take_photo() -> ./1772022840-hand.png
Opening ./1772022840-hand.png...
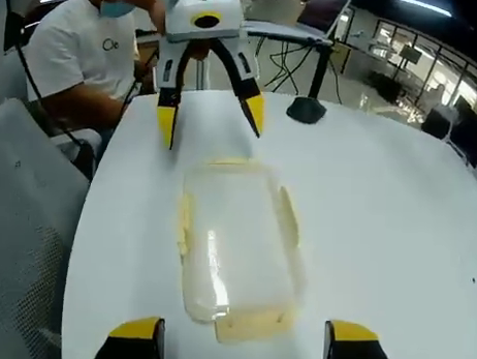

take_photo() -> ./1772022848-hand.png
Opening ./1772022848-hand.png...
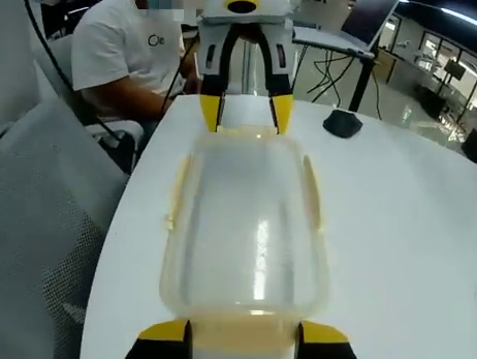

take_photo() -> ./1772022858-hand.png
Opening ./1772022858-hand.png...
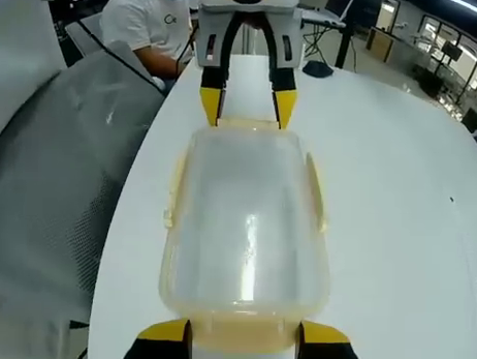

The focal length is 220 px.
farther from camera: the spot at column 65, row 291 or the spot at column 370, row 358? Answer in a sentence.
Comparing the spot at column 370, row 358 and the spot at column 65, row 291, the more distant object is the spot at column 65, row 291.
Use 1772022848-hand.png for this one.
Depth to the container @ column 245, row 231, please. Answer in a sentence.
The camera is separated from the container @ column 245, row 231 by 19.9 cm.
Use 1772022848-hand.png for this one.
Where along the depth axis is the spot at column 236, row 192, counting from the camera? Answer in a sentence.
The distance between the lens and the spot at column 236, row 192 is 23.3 cm.
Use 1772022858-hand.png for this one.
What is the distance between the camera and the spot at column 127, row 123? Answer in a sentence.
The spot at column 127, row 123 has a depth from the camera of 33.5 cm.
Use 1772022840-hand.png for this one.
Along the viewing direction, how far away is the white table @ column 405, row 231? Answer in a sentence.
The white table @ column 405, row 231 is at a depth of 23.6 cm.
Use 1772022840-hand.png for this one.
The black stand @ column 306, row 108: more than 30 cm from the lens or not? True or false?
true
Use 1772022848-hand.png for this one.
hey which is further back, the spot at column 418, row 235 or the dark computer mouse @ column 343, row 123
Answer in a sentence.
Of the spot at column 418, row 235 and the dark computer mouse @ column 343, row 123, the more distant from the viewpoint is the dark computer mouse @ column 343, row 123.
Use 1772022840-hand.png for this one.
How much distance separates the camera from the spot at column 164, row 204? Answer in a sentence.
The range from the camera to the spot at column 164, row 204 is 22.6 cm.
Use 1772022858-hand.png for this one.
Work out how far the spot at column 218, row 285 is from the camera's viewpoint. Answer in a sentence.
In camera coordinates, the spot at column 218, row 285 has a depth of 15.7 cm.
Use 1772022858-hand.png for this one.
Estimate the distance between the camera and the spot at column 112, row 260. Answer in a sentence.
The scene depth at the spot at column 112, row 260 is 20.7 cm.
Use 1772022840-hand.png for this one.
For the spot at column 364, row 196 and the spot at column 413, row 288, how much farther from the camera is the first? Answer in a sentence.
Along the optical axis, the spot at column 364, row 196 is offset behind the spot at column 413, row 288 by 9.7 cm.
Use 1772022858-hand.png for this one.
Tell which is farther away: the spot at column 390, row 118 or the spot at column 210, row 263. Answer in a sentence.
Of the spot at column 390, row 118 and the spot at column 210, row 263, the more remote from the camera is the spot at column 390, row 118.
